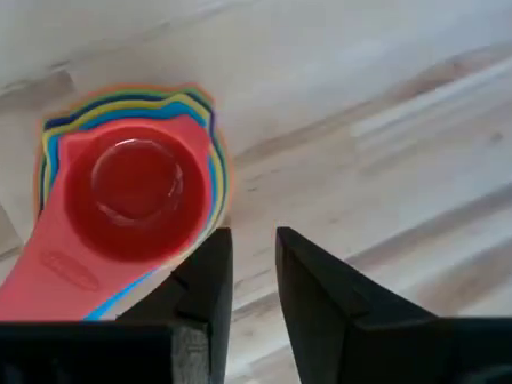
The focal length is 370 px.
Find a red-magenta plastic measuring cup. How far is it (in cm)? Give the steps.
Pixel: (122, 217)
Endpoints: (48, 201), (171, 257)
Apparent span = sqrt((171 - 48)**2 + (257 - 201)**2) = 135 px
Actual span ~ 5.3 cm
Depth = focal length * actual span / apparent span = 370 * 5.3 / 135 = 14.5 cm
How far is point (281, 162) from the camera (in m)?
0.231
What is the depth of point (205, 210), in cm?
15.6
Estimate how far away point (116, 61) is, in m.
0.200
